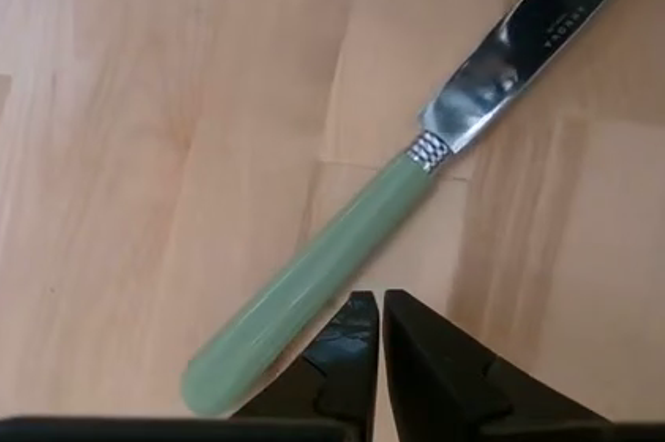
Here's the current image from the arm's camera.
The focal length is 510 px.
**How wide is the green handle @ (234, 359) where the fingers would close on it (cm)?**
1.6 centimeters

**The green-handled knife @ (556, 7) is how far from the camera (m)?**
0.139 meters

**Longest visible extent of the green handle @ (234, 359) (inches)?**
4.0 inches

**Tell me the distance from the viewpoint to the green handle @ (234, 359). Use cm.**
15.3 centimeters

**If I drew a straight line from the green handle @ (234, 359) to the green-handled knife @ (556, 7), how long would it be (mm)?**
136 millimeters

